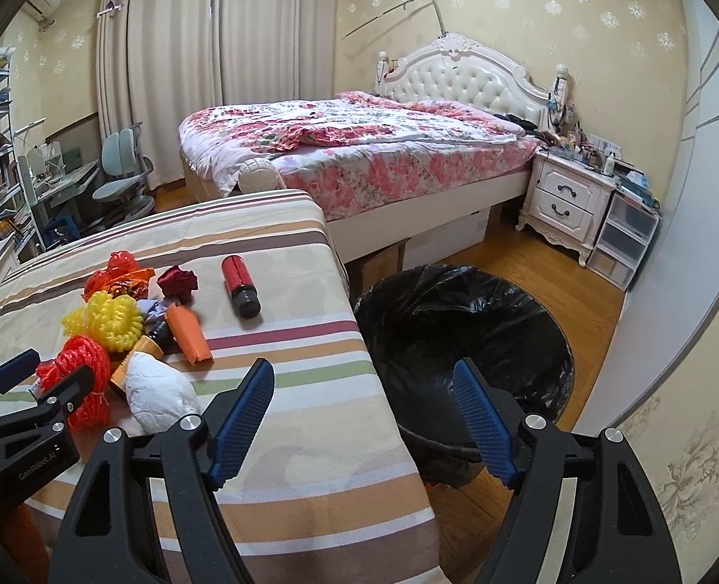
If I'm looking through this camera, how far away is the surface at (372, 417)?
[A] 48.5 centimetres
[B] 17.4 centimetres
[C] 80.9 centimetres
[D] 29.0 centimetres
B
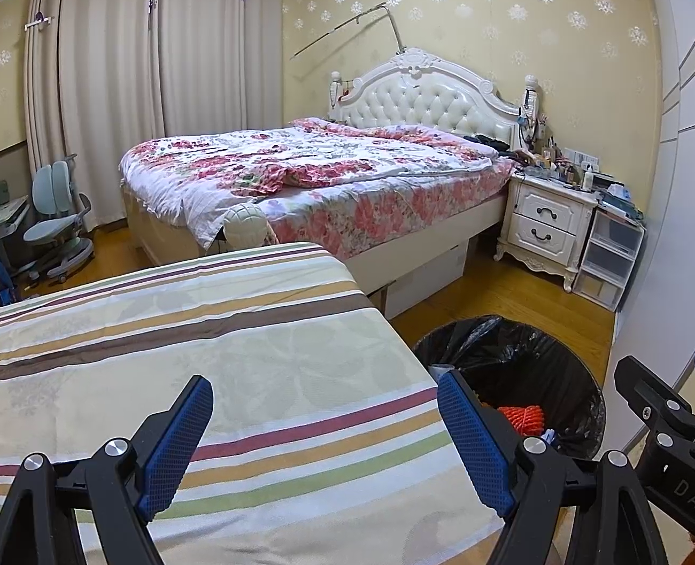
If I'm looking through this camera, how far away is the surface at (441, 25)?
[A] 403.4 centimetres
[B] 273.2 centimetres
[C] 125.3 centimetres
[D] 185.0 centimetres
D
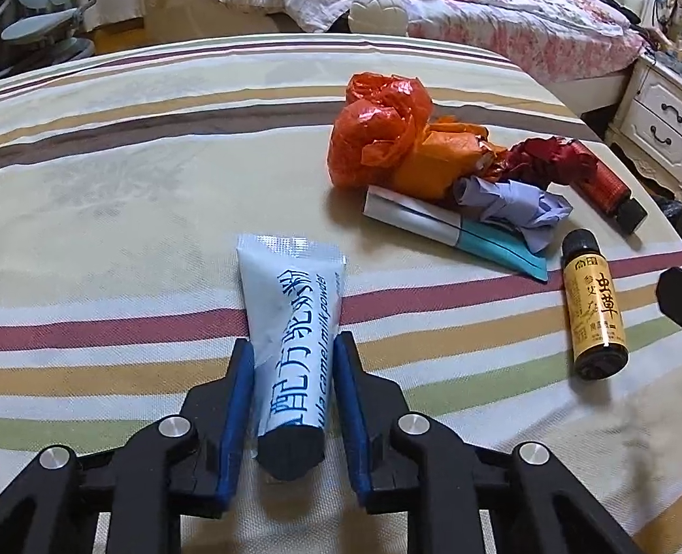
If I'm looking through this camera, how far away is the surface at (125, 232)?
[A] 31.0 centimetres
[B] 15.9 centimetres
B
